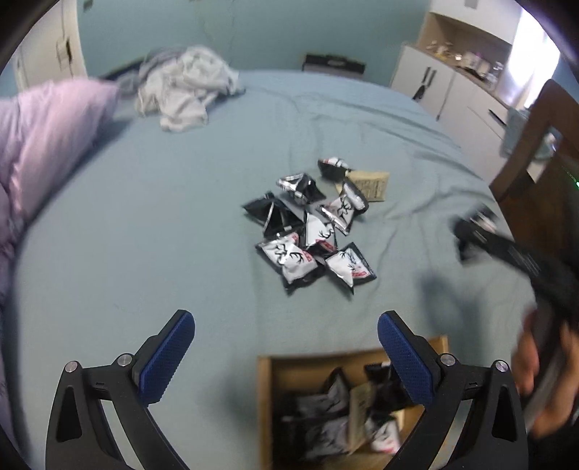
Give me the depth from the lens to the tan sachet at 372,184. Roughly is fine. 12 inches
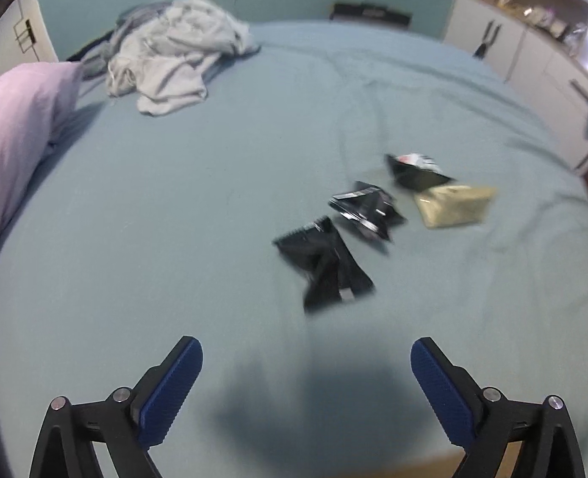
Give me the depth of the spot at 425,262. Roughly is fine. 8 inches
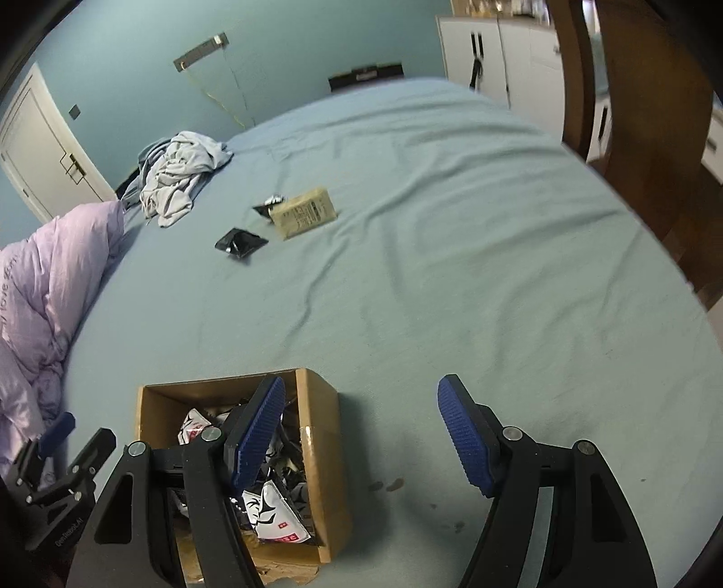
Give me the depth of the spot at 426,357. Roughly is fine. 9 inches
